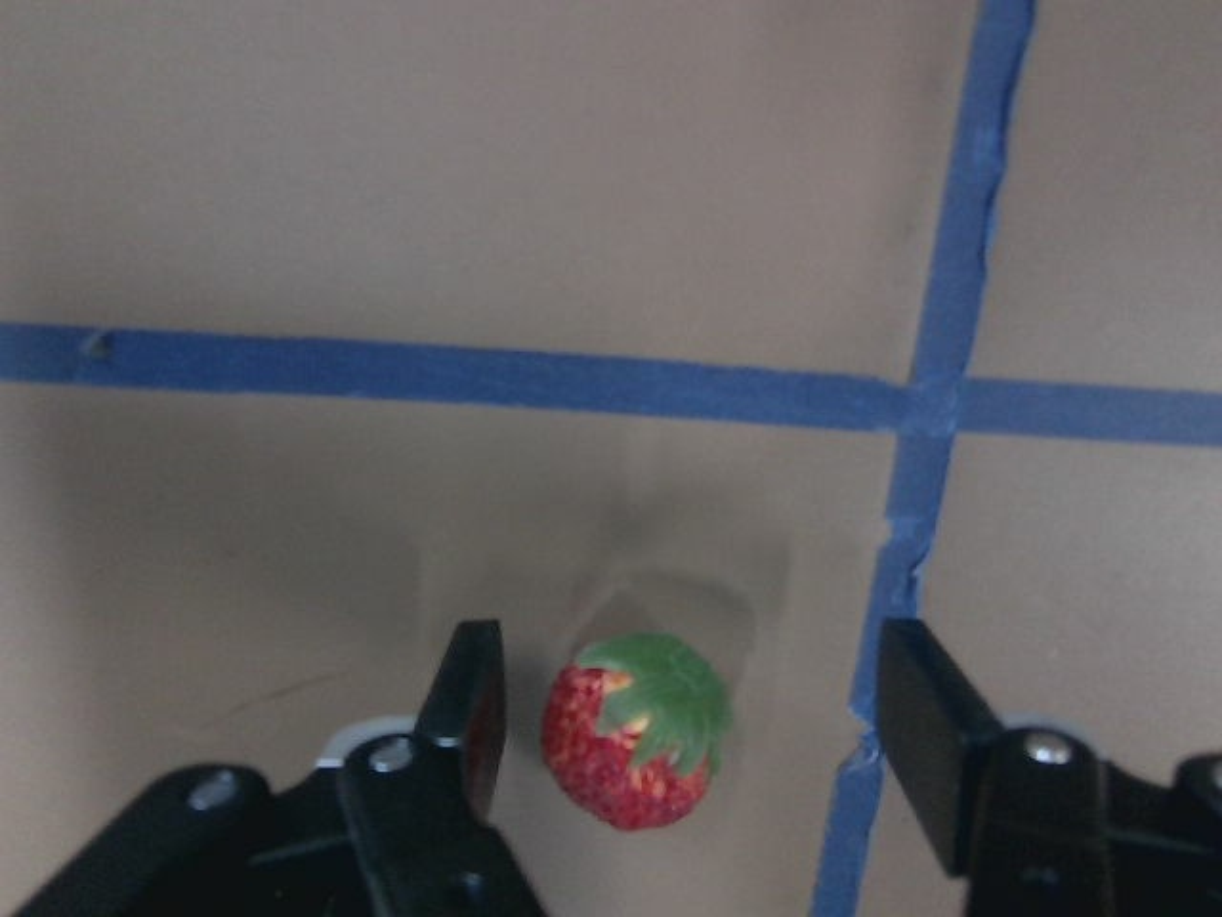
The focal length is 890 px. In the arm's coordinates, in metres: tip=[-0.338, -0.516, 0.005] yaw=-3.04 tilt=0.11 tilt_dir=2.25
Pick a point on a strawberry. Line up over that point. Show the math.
Strawberry: at (638, 707)
Where the gripper would land: (690, 671)
Error right in the picture ≈ -0.010 m
Error up in the picture ≈ 0.004 m
Picture right, in the arm's axes = (cos(yaw), sin(yaw)) = (cos(-3.04), sin(-3.04)) = (-0.995, -0.101)
Picture up, in the arm's axes = (-sin(yaw), cos(yaw)) = (0.101, -0.995)
Move = error right × picture right + error up × picture up = -0.010 × (-0.995, -0.101) + 0.004 × (0.101, -0.995) = (0.010, -0.003) m
Goal = tip + move = (-0.338, -0.516) + (0.010, -0.003) = (-0.328, -0.519) m
Length of the move = √(0.010² + (-0.003)²) = 0.010 m
Lined up before moving (within 0.02 m)? 0.010 < 0.02, so yes
